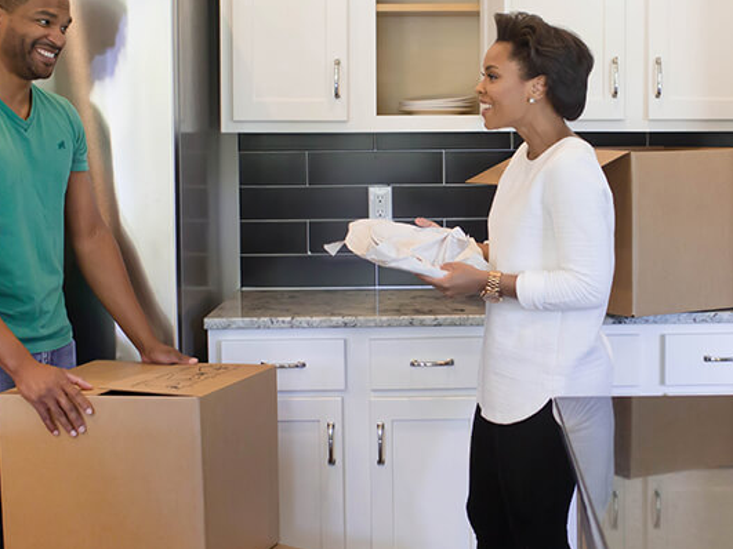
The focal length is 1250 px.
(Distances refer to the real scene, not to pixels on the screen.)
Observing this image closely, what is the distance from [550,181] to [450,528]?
3.49 ft

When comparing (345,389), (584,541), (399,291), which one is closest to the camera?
(584,541)

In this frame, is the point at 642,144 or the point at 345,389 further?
the point at 642,144

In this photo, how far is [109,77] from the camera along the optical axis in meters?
2.77

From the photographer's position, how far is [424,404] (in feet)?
9.72

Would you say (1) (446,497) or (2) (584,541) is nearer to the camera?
(2) (584,541)

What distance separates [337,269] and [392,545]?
868mm

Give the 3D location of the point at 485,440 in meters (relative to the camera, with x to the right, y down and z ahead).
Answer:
(0.23, 0.33, 2.46)

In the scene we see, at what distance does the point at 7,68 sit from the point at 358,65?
112 centimetres

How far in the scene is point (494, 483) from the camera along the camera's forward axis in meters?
2.49

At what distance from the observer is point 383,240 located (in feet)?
7.83

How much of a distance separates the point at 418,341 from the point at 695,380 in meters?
0.68

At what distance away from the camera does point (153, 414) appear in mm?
2010

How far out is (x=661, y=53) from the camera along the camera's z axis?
3.21m

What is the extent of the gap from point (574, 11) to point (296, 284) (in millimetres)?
1058

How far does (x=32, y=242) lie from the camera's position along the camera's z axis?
233 centimetres

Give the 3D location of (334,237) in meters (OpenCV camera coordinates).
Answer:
(-0.09, -0.10, 3.55)

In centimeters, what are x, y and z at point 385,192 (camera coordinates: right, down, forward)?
(5, -23, 352)

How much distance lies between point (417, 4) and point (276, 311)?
0.94 m

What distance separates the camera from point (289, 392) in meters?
2.95

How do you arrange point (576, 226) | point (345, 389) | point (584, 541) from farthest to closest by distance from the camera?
point (345, 389) → point (576, 226) → point (584, 541)

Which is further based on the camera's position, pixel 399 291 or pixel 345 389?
pixel 399 291

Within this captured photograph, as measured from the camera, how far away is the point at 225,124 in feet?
10.4
